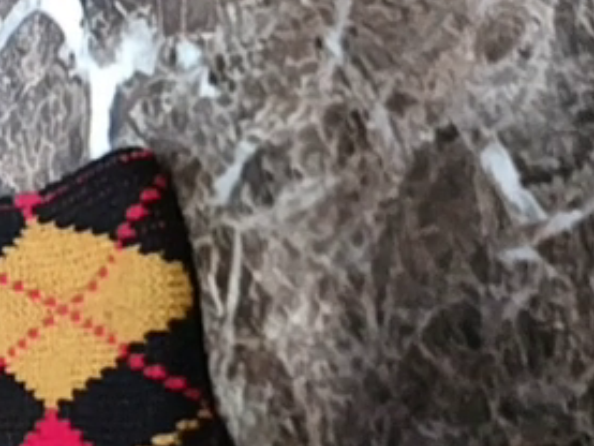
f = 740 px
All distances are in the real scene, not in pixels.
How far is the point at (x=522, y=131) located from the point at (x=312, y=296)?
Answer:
0.038 metres
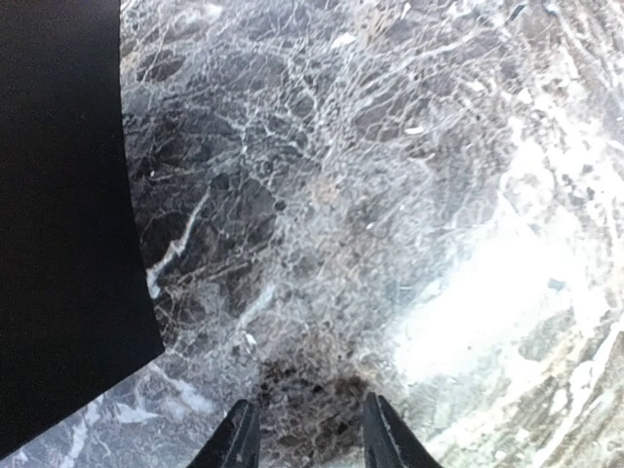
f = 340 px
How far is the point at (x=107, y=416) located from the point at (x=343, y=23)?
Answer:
0.173 metres
